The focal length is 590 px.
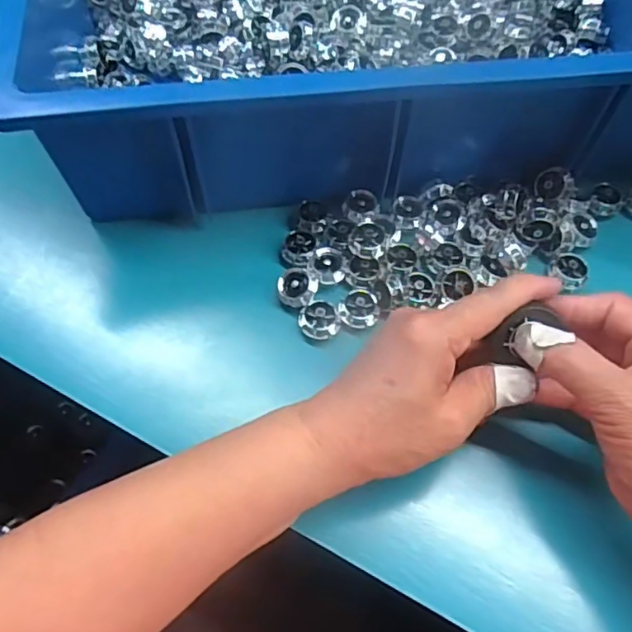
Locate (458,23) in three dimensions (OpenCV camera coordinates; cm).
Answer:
(11.2, -23.0, 46.6)

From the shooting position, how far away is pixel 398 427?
0.27 m

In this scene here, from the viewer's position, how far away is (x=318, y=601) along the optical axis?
1.472 ft

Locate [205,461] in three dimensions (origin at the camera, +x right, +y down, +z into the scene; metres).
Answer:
(-0.054, 0.071, 0.288)

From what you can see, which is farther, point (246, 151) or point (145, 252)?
point (145, 252)

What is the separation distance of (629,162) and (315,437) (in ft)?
0.99

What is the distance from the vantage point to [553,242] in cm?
38.9

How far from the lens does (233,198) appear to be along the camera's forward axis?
395 mm

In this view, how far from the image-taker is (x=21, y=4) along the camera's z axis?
1.139 feet

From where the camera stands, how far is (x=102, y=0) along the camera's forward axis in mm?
474

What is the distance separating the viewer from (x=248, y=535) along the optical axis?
0.901 ft

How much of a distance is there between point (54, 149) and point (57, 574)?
0.761ft

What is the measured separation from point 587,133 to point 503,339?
0.566ft

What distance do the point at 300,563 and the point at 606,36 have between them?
0.48m

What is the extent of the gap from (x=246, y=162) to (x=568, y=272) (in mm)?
220

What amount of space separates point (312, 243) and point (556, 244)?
0.527 feet

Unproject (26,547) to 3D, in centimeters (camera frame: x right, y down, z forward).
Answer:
(-12.3, 9.8, 25.1)

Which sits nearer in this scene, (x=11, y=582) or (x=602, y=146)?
(x=11, y=582)

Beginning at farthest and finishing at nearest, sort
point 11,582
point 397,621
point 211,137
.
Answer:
point 397,621
point 211,137
point 11,582

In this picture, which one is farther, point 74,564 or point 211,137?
point 211,137

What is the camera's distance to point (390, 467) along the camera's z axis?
0.28 m

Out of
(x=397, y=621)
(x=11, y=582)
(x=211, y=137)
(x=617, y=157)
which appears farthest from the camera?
(x=397, y=621)

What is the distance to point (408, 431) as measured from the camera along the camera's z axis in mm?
269
